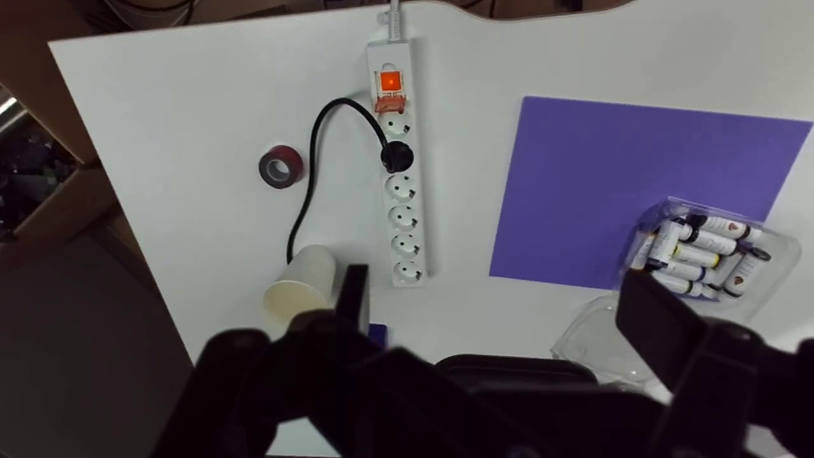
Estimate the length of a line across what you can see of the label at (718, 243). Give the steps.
Real size ≈ 5.0 cm
Edge pixels: (697, 237), (735, 249)
Size in the image = √((735 − 697)² + (249 − 237)²) = 40 px
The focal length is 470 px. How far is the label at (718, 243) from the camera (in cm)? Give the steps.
Depth = focal length × real size ÷ size in the image = 470 × 5.0 ÷ 40 = 58.8 cm
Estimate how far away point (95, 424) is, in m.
1.283
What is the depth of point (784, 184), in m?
0.569
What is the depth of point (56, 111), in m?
0.955
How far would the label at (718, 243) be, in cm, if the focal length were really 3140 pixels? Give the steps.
Depth = focal length × real size ÷ size in the image = 3140 × 5.0 ÷ 40 = 392.5 cm
